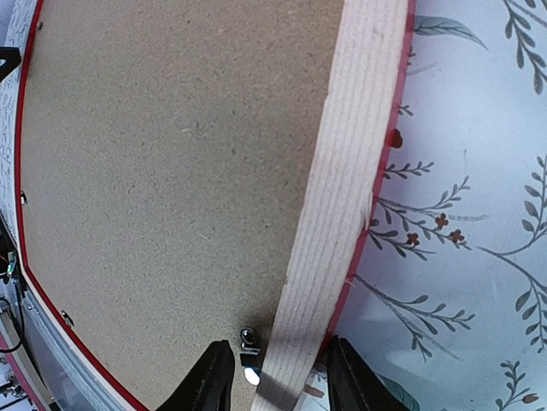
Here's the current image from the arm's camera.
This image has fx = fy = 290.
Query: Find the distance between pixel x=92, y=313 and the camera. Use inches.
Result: 6.5 in.
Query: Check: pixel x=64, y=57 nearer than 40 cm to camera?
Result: Yes.
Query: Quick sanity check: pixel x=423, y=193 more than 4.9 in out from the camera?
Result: No.
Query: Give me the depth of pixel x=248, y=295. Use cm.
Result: 10.0 cm.
